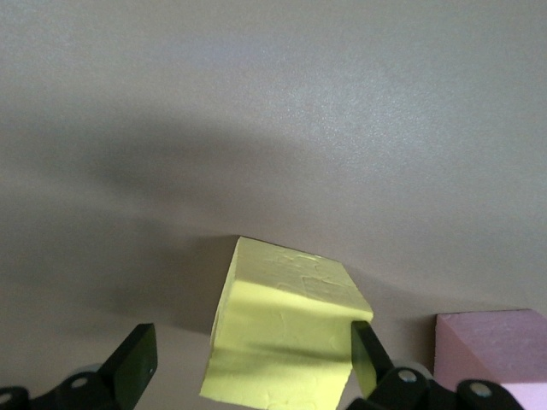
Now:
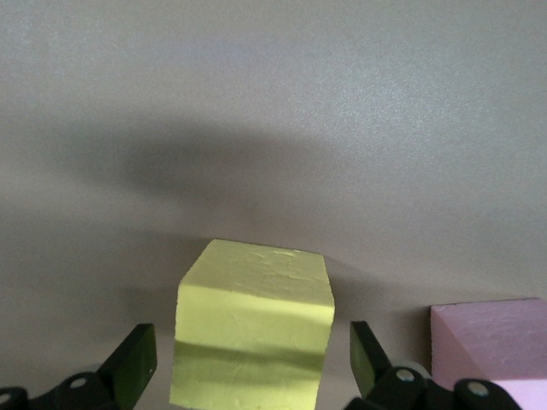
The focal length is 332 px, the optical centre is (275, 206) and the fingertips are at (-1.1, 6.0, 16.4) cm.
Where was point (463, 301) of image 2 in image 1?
[466, 310]
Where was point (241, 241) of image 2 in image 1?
[266, 241]
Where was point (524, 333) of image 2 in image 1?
[523, 341]
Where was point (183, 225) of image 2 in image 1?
[193, 224]
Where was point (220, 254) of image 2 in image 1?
[254, 252]
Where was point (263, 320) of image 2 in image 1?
[308, 320]
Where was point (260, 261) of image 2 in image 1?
[291, 263]
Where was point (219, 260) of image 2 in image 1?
[257, 259]
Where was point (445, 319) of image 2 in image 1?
[452, 327]
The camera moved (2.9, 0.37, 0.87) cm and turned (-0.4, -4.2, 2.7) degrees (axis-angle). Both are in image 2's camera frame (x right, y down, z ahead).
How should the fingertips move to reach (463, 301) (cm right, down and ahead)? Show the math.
Same point in image 1: (466, 310)
Lens distortion: small
Without the rotation = (466, 310) rotated by (0.4, 4.2, -2.7) degrees = (504, 302)
Shift in x = 504 - 463 = 41 px
Pixels from centre = 504 - 275 = 229 px
Depth = (focal length × move right - pixels from centre × move ahead) / shift = (332 × 2.9 - 229 × 0.87) / 41 = (962.8 - 199.23) / 41 = 763.57 / 41 = 18.6 cm
Right of the camera ≈ 10.7 cm
Down from the camera ≈ 5.4 cm
From the fingertips = (right, down, depth) - fingertips = (10.7, 5.4, 18.6) - (-1.1, 6.0, 16.4) = (11.8, -0.6, 2.2) cm
If I closed now, would that point be between the fingertips? no
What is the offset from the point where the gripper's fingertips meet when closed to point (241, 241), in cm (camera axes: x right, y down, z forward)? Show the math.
Same point in image 1: (266, 241)
Lens distortion: small
Without the rotation = (266, 241) rotated by (0.4, 4.2, -2.7) degrees = (292, 238)
Shift in x = 292 - 241 = 51 px
Pixels from centre = 292 - 275 = 17 px
Depth = (focal length × move right - pixels from centre × move ahead) / shift = (332 × 2.9 - 17 × 0.87) / 51 = (962.8 - 14.79) / 51 = 948.01 / 51 = 18.6 cm
Right of the camera = (x - centre x) × depth / focal length = (241 - 275) × 18.6 / 332 = -1.9 cm
Down from the camera = (y - centre y) × depth / focal length = (241 - 206) × 18.6 / 332 = 2.0 cm
From the fingertips = (right, down, depth) - fingertips = (-1.9, 2.0, 18.6) - (-1.1, 6.0, 16.4) = (-0.8, -4.0, 2.2) cm
If I closed now, would that point be between the fingertips? no
